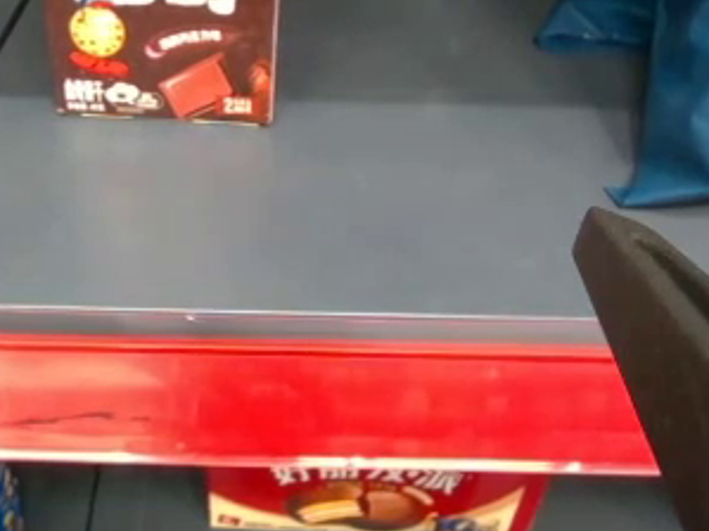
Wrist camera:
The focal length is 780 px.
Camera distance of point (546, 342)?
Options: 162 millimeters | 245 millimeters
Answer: 245 millimeters
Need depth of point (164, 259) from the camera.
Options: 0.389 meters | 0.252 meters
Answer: 0.252 meters
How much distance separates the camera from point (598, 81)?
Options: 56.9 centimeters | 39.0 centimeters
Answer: 39.0 centimeters
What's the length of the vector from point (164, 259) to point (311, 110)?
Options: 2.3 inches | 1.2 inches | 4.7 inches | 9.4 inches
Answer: 4.7 inches
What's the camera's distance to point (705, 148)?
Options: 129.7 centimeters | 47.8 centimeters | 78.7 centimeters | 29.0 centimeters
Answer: 29.0 centimeters
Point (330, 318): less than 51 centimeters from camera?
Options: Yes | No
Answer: Yes
